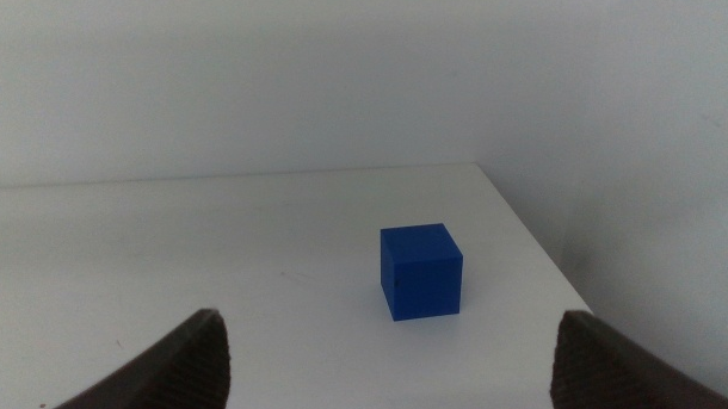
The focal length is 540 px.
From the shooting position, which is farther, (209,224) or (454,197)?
(454,197)

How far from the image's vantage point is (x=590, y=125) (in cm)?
66.1

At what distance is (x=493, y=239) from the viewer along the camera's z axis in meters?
0.51

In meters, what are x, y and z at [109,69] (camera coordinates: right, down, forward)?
(-0.275, -0.146, 0.587)

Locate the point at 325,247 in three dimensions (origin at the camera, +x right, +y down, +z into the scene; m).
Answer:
(-0.036, 0.040, 0.498)

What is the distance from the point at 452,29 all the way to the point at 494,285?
0.31m

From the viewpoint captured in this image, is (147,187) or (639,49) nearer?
(639,49)

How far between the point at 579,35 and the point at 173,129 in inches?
18.92

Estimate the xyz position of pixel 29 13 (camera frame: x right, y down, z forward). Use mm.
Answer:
(-342, -195, 553)

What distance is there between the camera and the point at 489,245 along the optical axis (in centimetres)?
50.2

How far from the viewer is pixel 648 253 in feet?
1.83

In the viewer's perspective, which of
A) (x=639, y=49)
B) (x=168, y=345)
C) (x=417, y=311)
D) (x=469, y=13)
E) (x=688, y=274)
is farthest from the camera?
(x=469, y=13)

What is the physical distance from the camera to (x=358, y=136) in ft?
2.13

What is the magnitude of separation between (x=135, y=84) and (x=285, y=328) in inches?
14.05

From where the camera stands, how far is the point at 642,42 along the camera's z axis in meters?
0.55

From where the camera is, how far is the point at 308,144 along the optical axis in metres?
0.65

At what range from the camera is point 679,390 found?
83mm

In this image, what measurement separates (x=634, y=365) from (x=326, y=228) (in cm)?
44.8

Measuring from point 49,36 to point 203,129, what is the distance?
0.18 meters

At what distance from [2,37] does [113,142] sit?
0.487 ft

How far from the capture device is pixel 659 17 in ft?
1.72

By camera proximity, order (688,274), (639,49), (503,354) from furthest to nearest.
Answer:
(639,49)
(688,274)
(503,354)

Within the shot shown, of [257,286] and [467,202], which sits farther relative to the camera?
[467,202]
